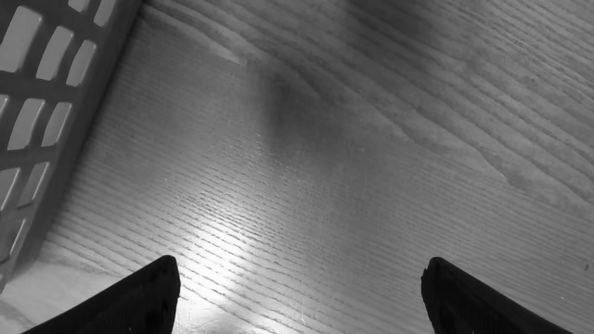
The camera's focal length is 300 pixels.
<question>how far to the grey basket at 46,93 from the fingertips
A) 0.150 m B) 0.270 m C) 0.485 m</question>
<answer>A) 0.150 m</answer>
